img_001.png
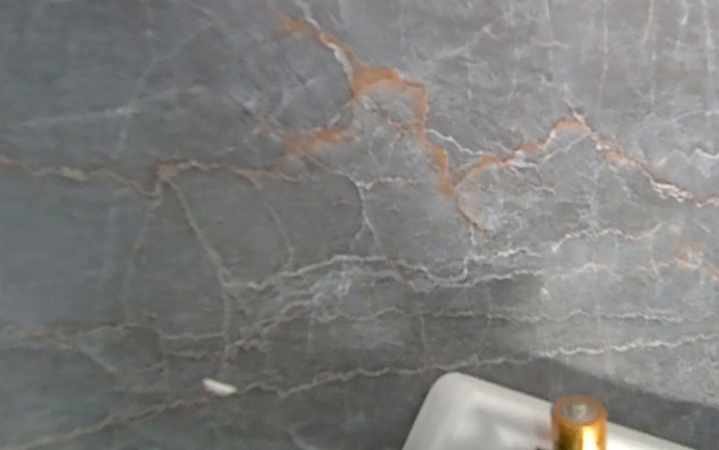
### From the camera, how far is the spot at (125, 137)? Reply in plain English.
The range from the camera to the spot at (125, 137) is 9.0 centimeters.

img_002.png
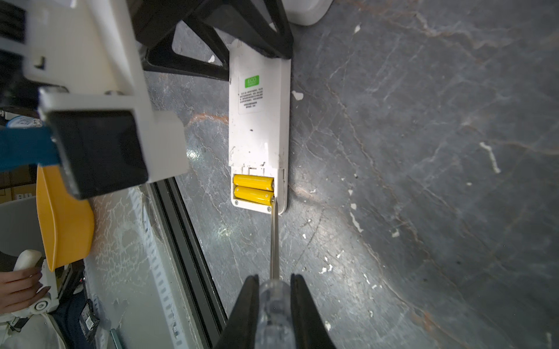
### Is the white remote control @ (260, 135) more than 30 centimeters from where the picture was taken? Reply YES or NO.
NO

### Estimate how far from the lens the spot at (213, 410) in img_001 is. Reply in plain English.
From where the picture was taken, the spot at (213, 410) in img_001 is about 9.8 centimeters away.

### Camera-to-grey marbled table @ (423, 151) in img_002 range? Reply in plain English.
From the lens, the grey marbled table @ (423, 151) in img_002 is about 11.0 centimeters away.

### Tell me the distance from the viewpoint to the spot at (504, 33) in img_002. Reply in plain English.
Relative to the camera, the spot at (504, 33) in img_002 sits at a depth of 9.2 centimeters.

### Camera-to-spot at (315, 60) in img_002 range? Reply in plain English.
The spot at (315, 60) in img_002 is at a depth of 14.4 centimeters.

